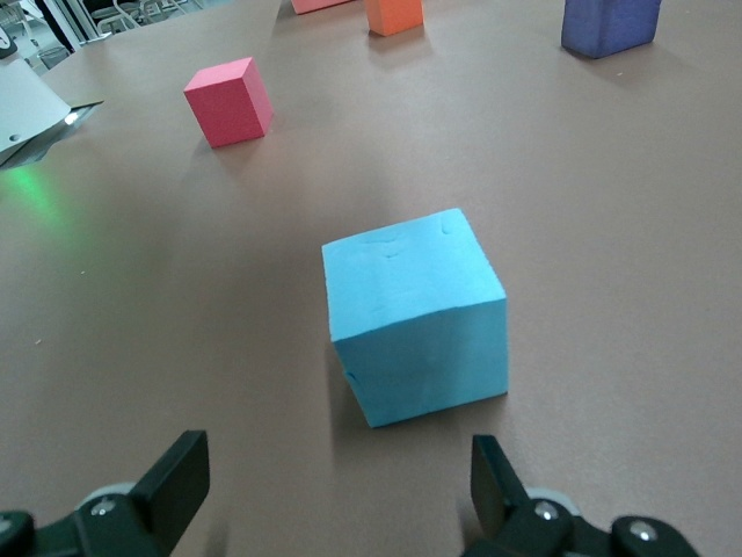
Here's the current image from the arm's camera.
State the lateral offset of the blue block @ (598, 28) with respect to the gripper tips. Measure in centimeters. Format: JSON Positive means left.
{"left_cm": -21.8}
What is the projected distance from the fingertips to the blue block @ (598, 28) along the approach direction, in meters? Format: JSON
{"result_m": 0.270}
